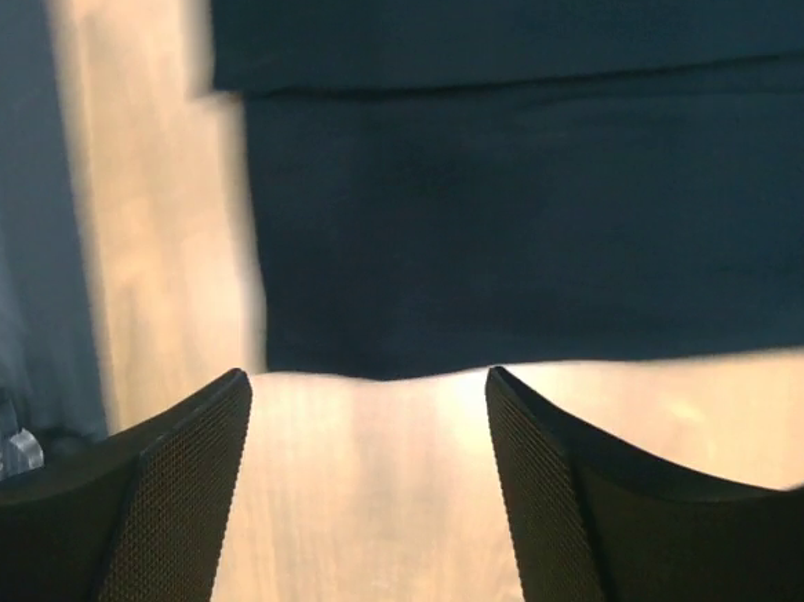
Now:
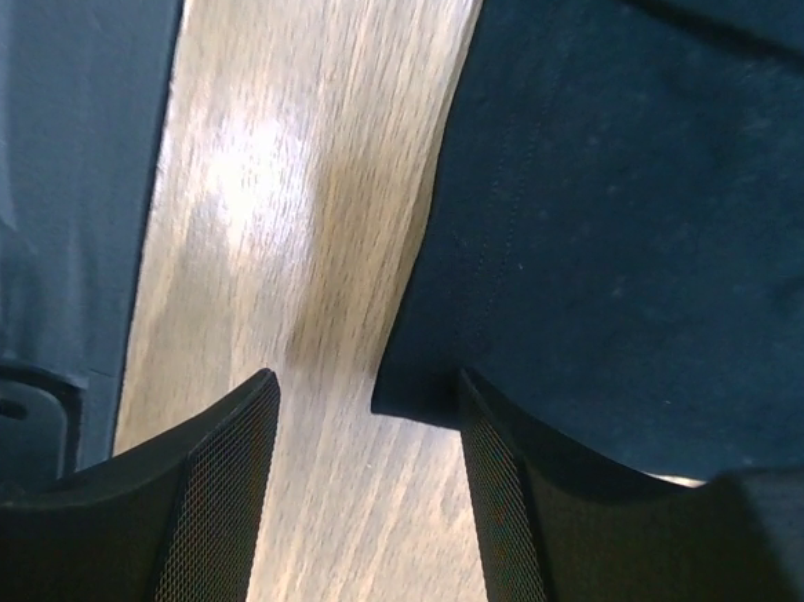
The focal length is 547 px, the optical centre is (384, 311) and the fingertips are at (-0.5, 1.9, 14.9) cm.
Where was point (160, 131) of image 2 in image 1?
[87, 260]
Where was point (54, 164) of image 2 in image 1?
[39, 291]
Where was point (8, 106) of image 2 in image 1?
[5, 264]
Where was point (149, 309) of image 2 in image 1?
[119, 363]
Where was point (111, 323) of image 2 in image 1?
[98, 380]
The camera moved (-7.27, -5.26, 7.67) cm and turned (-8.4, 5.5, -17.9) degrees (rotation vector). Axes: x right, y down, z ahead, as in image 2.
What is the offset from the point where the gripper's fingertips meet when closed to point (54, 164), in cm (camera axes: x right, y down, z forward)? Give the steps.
Same point in image 1: (39, 291)
Lens distortion: small
Without the rotation = (39, 291) rotated by (8.4, -5.5, 17.9) degrees = (-13, 81)
Parallax in y = 81 - 164 = -83 px
Pixels from centre = 81 - 311 = -230 px
Depth = (focal length × move down - pixels from centre × move ahead) / parallax = (547 × (-5.26) - (-230) × 7.67) / (-83) = (-2877.22 - (-1764.1)) / (-83) = -1113.12 / (-83) = 13.4 cm
Right of the camera ≈ -8.2 cm
Down from the camera ≈ -3.7 cm
Offset = (right, down, depth) - fingertips = (-8.2, -3.7, 13.4) - (-0.5, 1.9, 14.9) = (-7.7, -5.6, -1.5) cm
If I closed now, would that point be between the fingertips? no
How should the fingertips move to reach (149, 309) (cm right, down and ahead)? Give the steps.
Same point in image 1: (119, 363)
Lens distortion: small
Without the rotation = (119, 363) rotated by (8.4, -5.5, 17.9) degrees = (58, 187)
Parallax in y = 187 - 309 = -122 px
Pixels from centre = 187 - 311 = -124 px
Depth = (focal length × move down - pixels from centre × move ahead) / parallax = (547 × (-5.26) - (-124) × 7.67) / (-122) = (-2877.22 - (-951.08)) / (-122) = -1926.14 / (-122) = 15.8 cm
Right of the camera = (x - centre x) × depth / focal length = (149 - 384) × 15.8 / 547 = -6.8 cm
Down from the camera = (y - centre y) × depth / focal length = (309 - 311) × 15.8 / 547 = -0.1 cm
Offset = (right, down, depth) - fingertips = (-6.8, -0.1, 15.8) - (-0.5, 1.9, 14.9) = (-6.3, -2.0, 0.9) cm
If I closed now, would that point be between the fingertips? no
